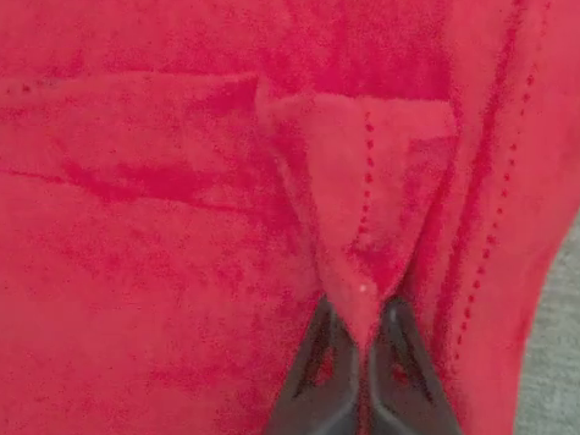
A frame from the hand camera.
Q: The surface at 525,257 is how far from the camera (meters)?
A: 0.088
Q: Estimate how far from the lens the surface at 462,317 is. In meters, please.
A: 0.089
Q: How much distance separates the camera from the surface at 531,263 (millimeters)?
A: 88
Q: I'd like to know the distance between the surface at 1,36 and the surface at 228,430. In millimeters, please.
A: 85
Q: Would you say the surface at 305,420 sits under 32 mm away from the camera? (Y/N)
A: N
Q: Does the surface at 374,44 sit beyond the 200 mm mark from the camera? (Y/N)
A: N
